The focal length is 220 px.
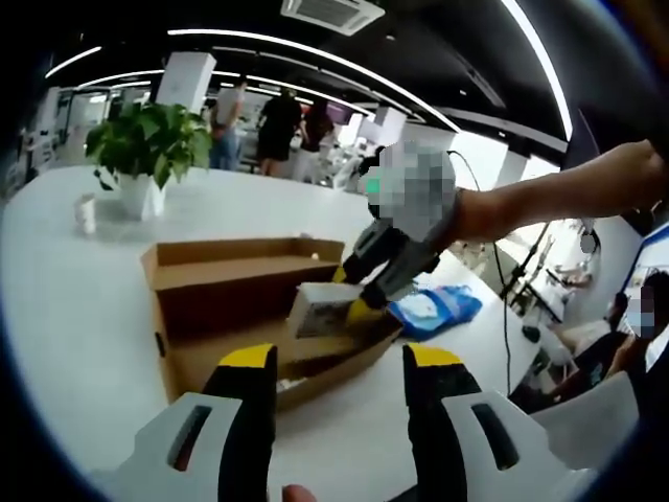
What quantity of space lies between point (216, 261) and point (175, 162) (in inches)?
10.12

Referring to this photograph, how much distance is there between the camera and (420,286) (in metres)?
0.575

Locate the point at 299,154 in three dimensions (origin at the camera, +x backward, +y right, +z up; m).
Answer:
(-2.659, -0.557, 1.237)

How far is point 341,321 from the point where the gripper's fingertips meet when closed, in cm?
12.2

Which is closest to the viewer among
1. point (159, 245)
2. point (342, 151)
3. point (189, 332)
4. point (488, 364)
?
point (189, 332)

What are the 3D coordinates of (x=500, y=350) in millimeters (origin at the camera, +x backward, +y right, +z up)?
(-411, 402, -259)

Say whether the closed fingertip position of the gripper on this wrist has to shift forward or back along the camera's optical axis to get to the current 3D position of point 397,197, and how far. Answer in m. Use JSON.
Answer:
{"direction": "forward", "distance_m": 0.040}

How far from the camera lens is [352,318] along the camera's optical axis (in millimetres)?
236

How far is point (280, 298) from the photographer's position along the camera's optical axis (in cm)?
32.0

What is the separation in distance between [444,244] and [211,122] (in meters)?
2.988

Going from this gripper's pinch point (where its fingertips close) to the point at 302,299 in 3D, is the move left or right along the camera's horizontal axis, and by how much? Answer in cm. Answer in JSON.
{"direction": "left", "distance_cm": 3.7}

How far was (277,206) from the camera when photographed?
2.380ft

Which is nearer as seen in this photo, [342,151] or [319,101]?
[319,101]

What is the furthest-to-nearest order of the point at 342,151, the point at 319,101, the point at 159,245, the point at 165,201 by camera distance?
1. the point at 342,151
2. the point at 319,101
3. the point at 165,201
4. the point at 159,245

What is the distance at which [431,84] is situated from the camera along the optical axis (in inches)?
141.00

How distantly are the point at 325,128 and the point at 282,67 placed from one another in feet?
12.218

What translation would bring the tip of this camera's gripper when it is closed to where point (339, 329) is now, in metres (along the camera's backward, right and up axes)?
(-0.127, -0.001, -0.046)

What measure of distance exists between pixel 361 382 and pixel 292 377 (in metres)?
0.100

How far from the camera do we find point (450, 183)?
15.4 cm

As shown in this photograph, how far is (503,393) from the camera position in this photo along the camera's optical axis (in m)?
0.288

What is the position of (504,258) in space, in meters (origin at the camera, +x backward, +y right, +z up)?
(-1.728, 1.580, -0.094)

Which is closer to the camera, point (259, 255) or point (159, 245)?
point (159, 245)

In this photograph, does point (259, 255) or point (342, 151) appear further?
point (342, 151)

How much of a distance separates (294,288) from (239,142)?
305.5 centimetres

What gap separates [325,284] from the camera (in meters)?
0.233

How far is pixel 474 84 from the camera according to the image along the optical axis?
9.034ft

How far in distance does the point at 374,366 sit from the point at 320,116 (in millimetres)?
2915
